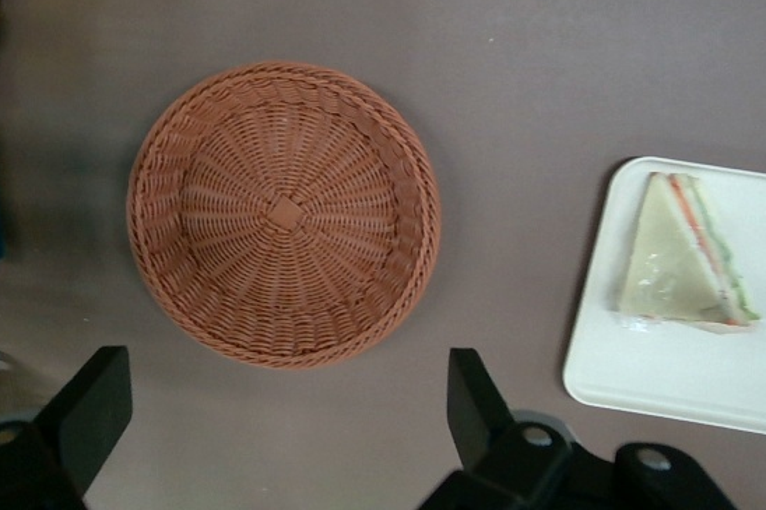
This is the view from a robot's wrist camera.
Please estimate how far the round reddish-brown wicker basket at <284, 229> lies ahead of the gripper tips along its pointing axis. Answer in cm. approximately 38.3cm
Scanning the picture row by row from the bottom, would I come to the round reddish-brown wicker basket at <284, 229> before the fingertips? no
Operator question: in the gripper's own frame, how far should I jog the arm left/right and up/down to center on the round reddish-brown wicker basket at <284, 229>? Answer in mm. left by 36mm, down by 60mm
